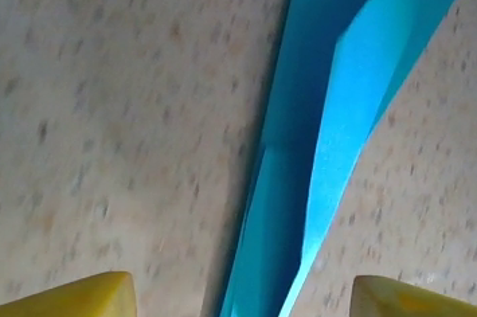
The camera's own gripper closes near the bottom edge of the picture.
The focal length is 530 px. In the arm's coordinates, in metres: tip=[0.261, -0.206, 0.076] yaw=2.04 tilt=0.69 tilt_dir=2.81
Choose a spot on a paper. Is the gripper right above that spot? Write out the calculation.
Paper: pixel (371, 38)
Going straight down, the gripper lands at: (126, 227)
Offset right in the image: about 0.071 m
Offset up in the image: about 0.056 m
Image right, in the arm's axes = (cos(yaw), sin(yaw)) = (cos(2.04), sin(2.04)) = (-0.452, 0.892)
Image up, in the arm's axes = (-sin(yaw), cos(yaw)) = (-0.892, -0.452)
Move = offset right * image right + offset up * image up = 0.071 * (-0.452, 0.892) + 0.056 * (-0.892, -0.452) = (-0.082, 0.038) m
New position = tip + move = (0.261, -0.206) + (-0.082, 0.038) = (0.179, -0.168) m
Length of the move = sqrt((-0.082)^2 + 0.038^2) = 0.090 m
Lined up (within 0.02 m)? 0.090 >= 0.02, so no
